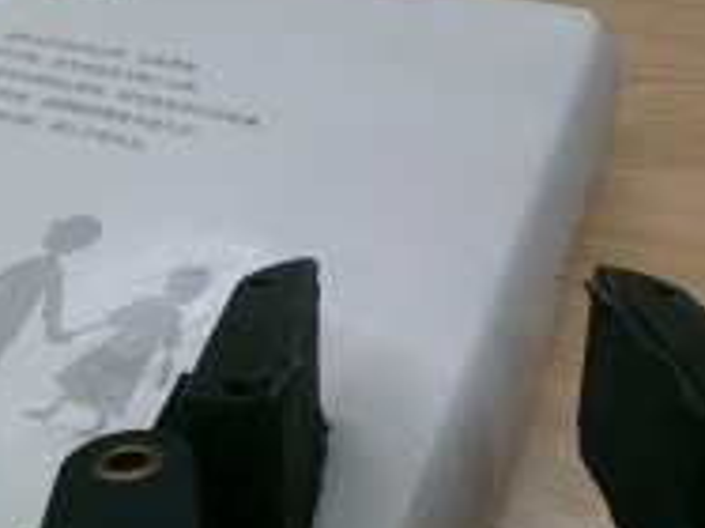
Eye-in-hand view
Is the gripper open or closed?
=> It is open.
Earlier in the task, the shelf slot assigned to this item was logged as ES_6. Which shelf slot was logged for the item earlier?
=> The shelf slot logged earlier was ES_6.
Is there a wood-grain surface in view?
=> Yes, a light wood-grain surface is visible.
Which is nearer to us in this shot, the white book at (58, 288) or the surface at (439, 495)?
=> the surface at (439, 495)
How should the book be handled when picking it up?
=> Grip it firmly but gently across its thickness so the cover doesn't get creased or scratched.
